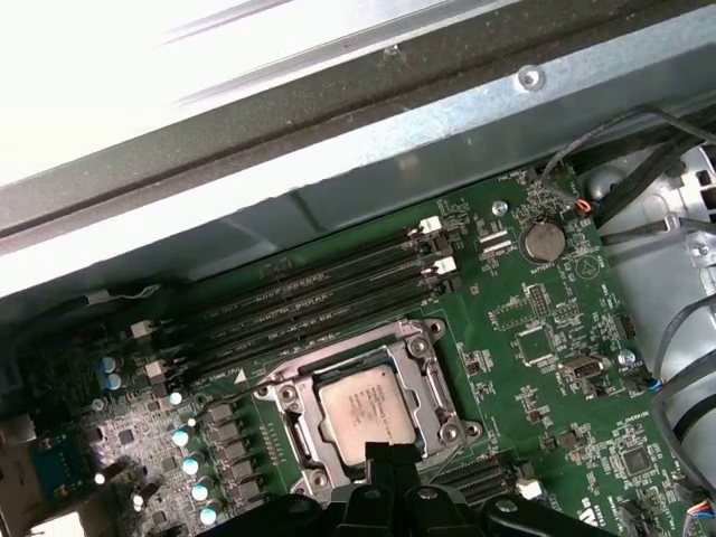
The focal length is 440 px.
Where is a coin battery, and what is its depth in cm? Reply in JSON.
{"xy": [545, 237], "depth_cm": 22.2}
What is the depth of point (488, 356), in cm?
22.7
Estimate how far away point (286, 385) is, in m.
0.220
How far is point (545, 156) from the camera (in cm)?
22.7
